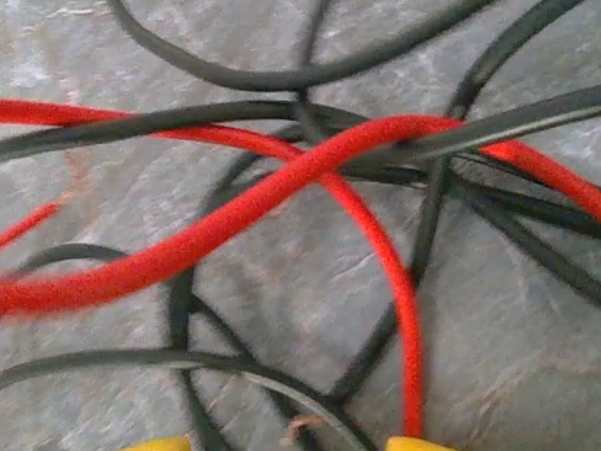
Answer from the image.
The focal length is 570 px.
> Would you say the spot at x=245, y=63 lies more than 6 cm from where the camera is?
yes
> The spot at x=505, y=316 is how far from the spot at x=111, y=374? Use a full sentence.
From the spot at x=111, y=374 to the spot at x=505, y=316 it is 9.1 cm.
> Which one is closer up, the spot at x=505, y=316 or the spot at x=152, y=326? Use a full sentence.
Out of the spot at x=505, y=316 and the spot at x=152, y=326, closest to the camera is the spot at x=505, y=316.
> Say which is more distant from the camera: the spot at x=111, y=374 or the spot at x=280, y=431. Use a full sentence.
Of the spot at x=111, y=374 and the spot at x=280, y=431, the one farther from the camera is the spot at x=111, y=374.
